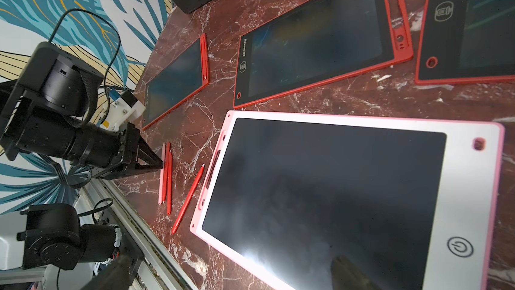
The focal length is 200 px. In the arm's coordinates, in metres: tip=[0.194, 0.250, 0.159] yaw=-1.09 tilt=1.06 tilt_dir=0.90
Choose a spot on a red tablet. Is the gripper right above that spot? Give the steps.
Red tablet: at (345, 35)
Going straight down, the gripper lands at: (315, 262)
Offset right in the picture ≈ 0.081 m
Offset up in the picture ≈ 0.237 m
Picture right, in the arm's axes = (cos(yaw), sin(yaw)) = (cos(-1.09), sin(-1.09)) = (0.462, -0.887)
Picture up, in the arm's axes = (-sin(yaw), cos(yaw)) = (0.887, 0.462)
Move = offset right · picture right + offset up · picture up = 0.081 · (0.462, -0.887) + 0.237 · (0.887, 0.462) = (0.248, 0.038) m
New position = tip + move = (0.194, 0.250) + (0.248, 0.038) = (0.442, 0.288) m
Distance to move = √(0.248² + 0.038²) = 0.251 m
Lined up (within 0.02 m)? 0.251 ≥ 0.02, so no
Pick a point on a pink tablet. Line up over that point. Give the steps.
Pink tablet: at (379, 191)
Going straight down, the gripper lands at: (315, 262)
Offset right in the picture ≈ 0.067 m
Offset up in the picture ≈ 0.055 m
Picture right, in the arm's axes = (cos(yaw), sin(yaw)) = (cos(-1.09), sin(-1.09)) = (0.462, -0.887)
Picture up, in the arm's axes = (-sin(yaw), cos(yaw)) = (0.887, 0.462)
Move = offset right · picture right + offset up · picture up = 0.067 · (0.462, -0.887) + 0.055 · (0.887, 0.462) = (0.080, -0.034) m
New position = tip + move = (0.194, 0.250) + (0.080, -0.034) = (0.274, 0.216) m
Distance to move = √(0.080² + (-0.034)²) = 0.087 m
Lined up to begin with (within 0.02 m)? 0.087 ≥ 0.02, so no
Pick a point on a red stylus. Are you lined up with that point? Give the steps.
Red stylus: at (198, 177)
Going straight down, the gripper lands at: (315, 262)
Offset right in the picture ≈ -0.165 m
Offset up in the picture ≈ 0.113 m
Picture right, in the arm's axes = (cos(yaw), sin(yaw)) = (cos(-1.09), sin(-1.09)) = (0.462, -0.887)
Picture up, in the arm's axes = (-sin(yaw), cos(yaw)) = (0.887, 0.462)
Move = offset right · picture right + offset up · picture up = -0.165 · (0.462, -0.887) + 0.113 · (0.887, 0.462) = (0.024, 0.199) m
New position = tip + move = (0.194, 0.250) + (0.024, 0.199) = (0.218, 0.449) m
Distance to move = √(0.024² + 0.199²) = 0.200 m
Lined up (within 0.02 m)? 0.200 ≥ 0.02, so no
